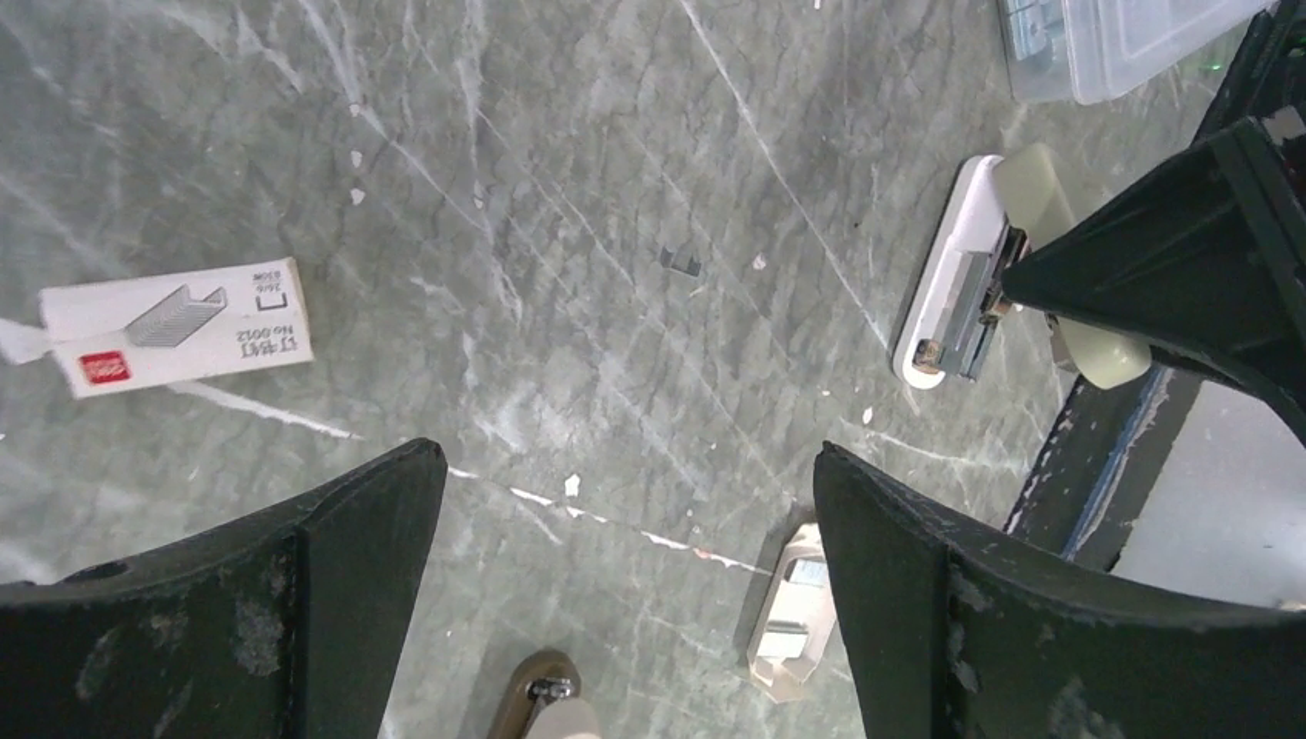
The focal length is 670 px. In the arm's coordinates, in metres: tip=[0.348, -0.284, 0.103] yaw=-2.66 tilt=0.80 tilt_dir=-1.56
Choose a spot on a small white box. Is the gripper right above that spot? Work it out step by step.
Small white box: at (147, 331)
Where the gripper would land: (523, 377)
Error right in the image ≈ -0.101 m
Error up in the image ≈ 0.023 m
Image right, in the arm's axes = (cos(yaw), sin(yaw)) = (cos(-2.66), sin(-2.66)) = (-0.886, -0.463)
Image up, in the arm's axes = (-sin(yaw), cos(yaw)) = (0.463, -0.886)
Move = error right * image right + error up * image up = -0.101 * (-0.886, -0.463) + 0.023 * (0.463, -0.886) = (0.100, 0.026) m
Goal = tip + move = (0.348, -0.284) + (0.100, 0.026) = (0.448, -0.258) m
Distance to move = sqrt(0.100^2 + 0.026^2) = 0.103 m
Lined up (within 0.02 m)? 0.103 >= 0.02, so no
